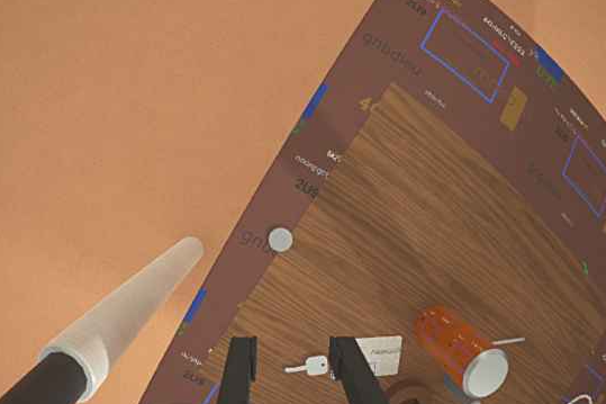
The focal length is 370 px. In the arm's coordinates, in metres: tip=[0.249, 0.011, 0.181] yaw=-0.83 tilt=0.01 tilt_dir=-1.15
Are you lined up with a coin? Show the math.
Coin: at (280, 239)
Spot straight below the gripper: (275, 239)
Error right in the image ≈ 0.005 m
Error up in the image ≈ 0.001 m
Image right, in the arm's axes = (cos(yaw), sin(yaw)) = (cos(-0.83), sin(-0.83)) = (0.675, -0.738)
Image up, in the arm's axes = (-sin(yaw), cos(yaw)) = (0.738, 0.675)
Move = error right × image right + error up × image up = 0.005 × (0.675, -0.738) + 0.001 × (0.738, 0.675) = (0.004, -0.003) m
Goal = tip + move = (0.249, 0.011) + (0.004, -0.003) = (0.253, 0.008) m
Distance to move = √(0.004² + (-0.003)²) = 0.005 m
Lined up (within 0.02 m)? 0.005 < 0.02, so yes
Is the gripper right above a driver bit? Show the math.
Driver bit: at (507, 341)
Spot straight below the gripper: (275, 239)
Error right in the image ≈ 0.322 m
Error up in the image ≈ -0.136 m
Image right, in the arm's axes = (cos(yaw), sin(yaw)) = (cos(-0.83), sin(-0.83)) = (0.675, -0.738)
Image up, in the arm's axes = (-sin(yaw), cos(yaw)) = (0.738, 0.675)
Move = error right × image right + error up × image up = 0.322 × (0.675, -0.738) + (-0.136) × (0.738, 0.675) = (0.117, -0.329) m
Goal = tip + move = (0.249, 0.011) + (0.117, -0.329) = (0.366, -0.318) m
Distance to move = √(0.117² + (-0.329)²) = 0.349 m
Lined up (within 0.02 m)? 0.349 ≥ 0.02, so no
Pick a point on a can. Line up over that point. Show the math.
Can: at (462, 351)
Spot straight below the gripper: (275, 239)
Error right in the image ≈ 0.176 m
Error up in the image ≈ -0.086 m
Image right, in the arm's axes = (cos(yaw), sin(yaw)) = (cos(-0.83), sin(-0.83)) = (0.675, -0.738)
Image up, in the arm's axes = (-sin(yaw), cos(yaw)) = (0.738, 0.675)
Move = error right × image right + error up × image up = 0.176 × (0.675, -0.738) + (-0.086) × (0.738, 0.675) = (0.055, -0.188) m
Goal = tip + move = (0.249, 0.011) + (0.055, -0.188) = (0.304, -0.177) m
Distance to move = √(0.055² + (-0.188)²) = 0.196 m
Lined up before moving (within 0.02 m)? 0.196 ≥ 0.02, so no
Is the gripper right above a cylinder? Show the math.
Cylinder: at (460, 396)
Spot straight below the gripper: (275, 239)
Error right in the image ≈ 0.224 m
Error up in the image ≈ -0.178 m
Image right, in the arm's axes = (cos(yaw), sin(yaw)) = (cos(-0.83), sin(-0.83)) = (0.675, -0.738)
Image up, in the arm's axes = (-sin(yaw), cos(yaw)) = (0.738, 0.675)
Move = error right × image right + error up × image up = 0.224 × (0.675, -0.738) + (-0.178) × (0.738, 0.675) = (0.020, -0.285) m
Goal = tip + move = (0.249, 0.011) + (0.020, -0.285) = (0.269, -0.274) m
Distance to move = √(0.020² + (-0.285)²) = 0.286 m
Lined up (within 0.02 m)? 0.286 ≥ 0.02, so no
